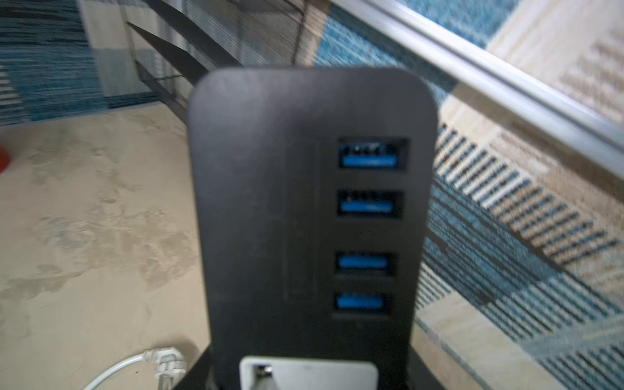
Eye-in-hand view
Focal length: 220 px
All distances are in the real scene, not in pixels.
The vector from point column 519, row 291 to point column 532, row 243 has a length of 80 mm.
The distance between the lens and point column 448, row 72 is 256 mm.
Point column 467, row 147 is at a depth of 301 mm.
The distance between the lens and point column 323, row 107 is 46 mm.
From the look of it, point column 519, row 291 is 325 mm from the camera.
